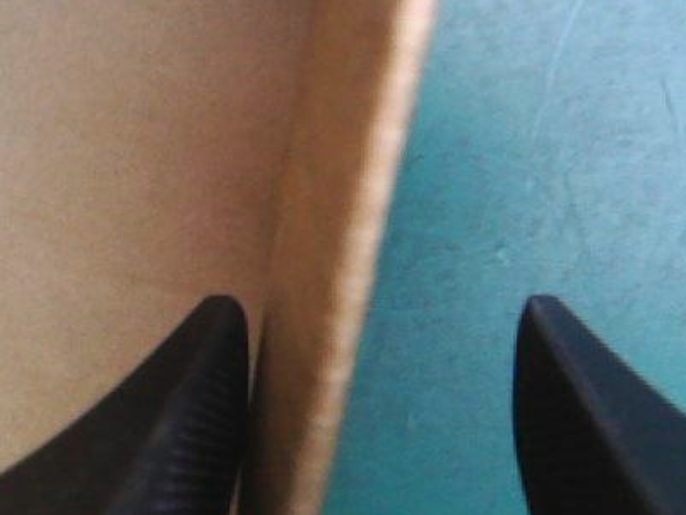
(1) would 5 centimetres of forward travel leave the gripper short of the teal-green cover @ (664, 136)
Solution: Yes.
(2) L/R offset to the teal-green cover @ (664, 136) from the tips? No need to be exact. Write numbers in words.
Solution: Six centimetres right.
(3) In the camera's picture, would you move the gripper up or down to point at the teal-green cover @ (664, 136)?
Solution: Up.
